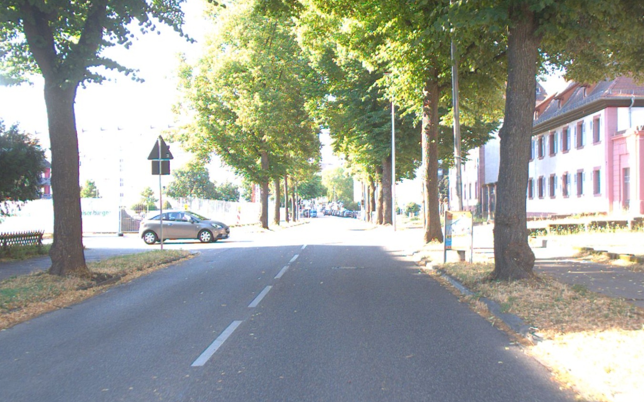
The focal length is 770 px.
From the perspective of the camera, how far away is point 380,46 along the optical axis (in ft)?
86.6

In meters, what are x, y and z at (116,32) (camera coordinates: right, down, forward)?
(-4.15, -3.25, 15.77)

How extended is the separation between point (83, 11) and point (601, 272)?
11468mm

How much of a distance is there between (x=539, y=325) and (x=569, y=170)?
1748 inches

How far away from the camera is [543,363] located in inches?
290

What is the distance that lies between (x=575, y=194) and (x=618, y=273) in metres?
37.0

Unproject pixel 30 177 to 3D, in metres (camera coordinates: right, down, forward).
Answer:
(-8.98, -0.69, 24.18)

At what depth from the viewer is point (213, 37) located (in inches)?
1914

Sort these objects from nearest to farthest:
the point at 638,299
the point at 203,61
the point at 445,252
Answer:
the point at 638,299
the point at 445,252
the point at 203,61

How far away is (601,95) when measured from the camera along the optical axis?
42.7m

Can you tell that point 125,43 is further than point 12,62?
No

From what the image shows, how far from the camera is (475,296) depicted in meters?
11.8

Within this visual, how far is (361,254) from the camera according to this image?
23499 mm

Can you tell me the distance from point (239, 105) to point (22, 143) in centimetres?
2406

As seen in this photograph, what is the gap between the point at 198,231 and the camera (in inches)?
1359

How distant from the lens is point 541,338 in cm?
829

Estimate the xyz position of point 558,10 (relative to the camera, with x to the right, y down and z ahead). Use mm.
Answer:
(3728, -2860, 11942)

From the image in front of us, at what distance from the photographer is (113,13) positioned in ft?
52.0

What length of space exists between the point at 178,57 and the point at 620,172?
28237 millimetres

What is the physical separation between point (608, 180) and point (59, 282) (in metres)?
35.7

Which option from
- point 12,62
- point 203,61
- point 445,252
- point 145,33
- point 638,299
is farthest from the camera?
point 203,61

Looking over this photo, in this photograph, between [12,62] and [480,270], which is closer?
[480,270]

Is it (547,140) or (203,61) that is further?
(547,140)
